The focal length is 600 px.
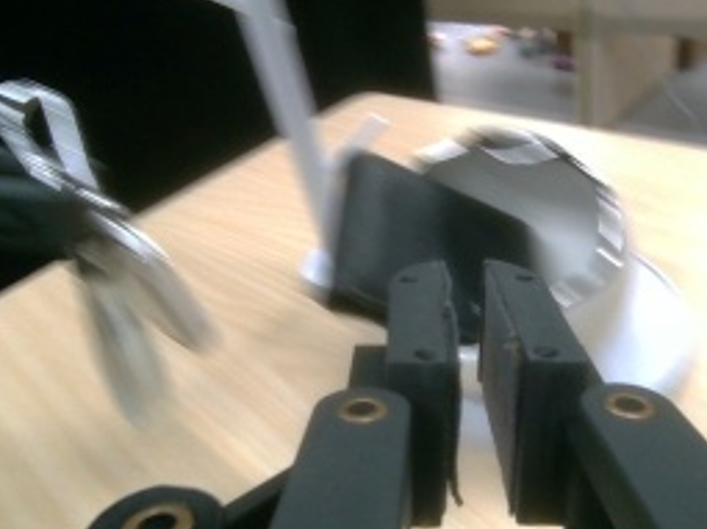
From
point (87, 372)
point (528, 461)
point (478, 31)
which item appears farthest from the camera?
point (478, 31)

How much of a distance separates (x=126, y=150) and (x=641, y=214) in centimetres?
82.7

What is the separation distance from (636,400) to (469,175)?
26.1 cm

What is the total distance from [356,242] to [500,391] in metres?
0.18

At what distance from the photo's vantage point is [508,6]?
5.795 feet

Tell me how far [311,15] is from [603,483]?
4.395ft

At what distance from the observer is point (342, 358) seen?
367 millimetres

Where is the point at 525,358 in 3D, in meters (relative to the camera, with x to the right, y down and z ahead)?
(0.021, 0.012, 0.073)

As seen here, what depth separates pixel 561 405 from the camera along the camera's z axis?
7.2cm

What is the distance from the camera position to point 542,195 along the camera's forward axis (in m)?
0.30

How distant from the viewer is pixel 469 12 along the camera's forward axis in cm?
187.0

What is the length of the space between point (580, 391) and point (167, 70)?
103.4cm

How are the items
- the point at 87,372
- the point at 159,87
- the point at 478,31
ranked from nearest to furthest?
the point at 87,372
the point at 159,87
the point at 478,31

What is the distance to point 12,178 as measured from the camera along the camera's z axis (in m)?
0.24

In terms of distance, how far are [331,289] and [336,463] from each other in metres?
0.18

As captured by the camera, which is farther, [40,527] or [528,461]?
[40,527]

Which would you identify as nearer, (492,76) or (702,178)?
(702,178)

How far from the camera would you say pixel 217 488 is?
313mm

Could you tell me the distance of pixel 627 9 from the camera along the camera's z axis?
5.093 ft

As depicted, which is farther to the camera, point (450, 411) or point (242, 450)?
point (242, 450)

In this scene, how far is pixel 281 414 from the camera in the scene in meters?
0.34

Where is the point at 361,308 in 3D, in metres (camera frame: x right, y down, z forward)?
(0.004, 0.018, 0.246)

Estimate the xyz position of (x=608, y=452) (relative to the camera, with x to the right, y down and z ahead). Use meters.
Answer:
(0.026, 0.019, 0.058)
